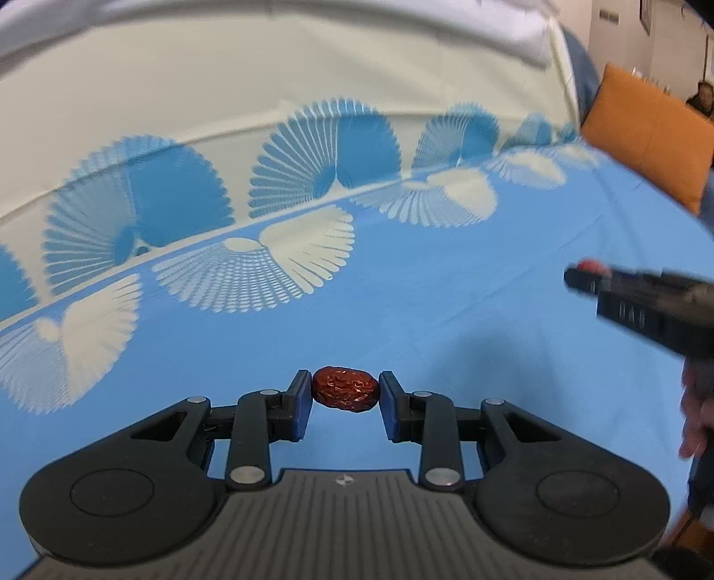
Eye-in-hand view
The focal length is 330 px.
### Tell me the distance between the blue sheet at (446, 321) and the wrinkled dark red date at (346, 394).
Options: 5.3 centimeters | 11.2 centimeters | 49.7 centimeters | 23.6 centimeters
23.6 centimeters

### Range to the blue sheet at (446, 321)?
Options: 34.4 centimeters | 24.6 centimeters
34.4 centimeters

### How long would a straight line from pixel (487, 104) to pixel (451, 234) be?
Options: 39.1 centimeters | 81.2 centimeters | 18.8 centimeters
39.1 centimeters

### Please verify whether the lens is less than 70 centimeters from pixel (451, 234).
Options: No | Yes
Yes

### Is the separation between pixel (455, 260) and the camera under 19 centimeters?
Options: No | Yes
No

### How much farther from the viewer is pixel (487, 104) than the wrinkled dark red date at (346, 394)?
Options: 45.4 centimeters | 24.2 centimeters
45.4 centimeters

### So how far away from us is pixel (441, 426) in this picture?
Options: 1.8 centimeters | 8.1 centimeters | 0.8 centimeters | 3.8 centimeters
8.1 centimeters

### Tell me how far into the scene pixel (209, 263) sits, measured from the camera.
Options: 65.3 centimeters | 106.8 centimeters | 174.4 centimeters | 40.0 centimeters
40.0 centimeters

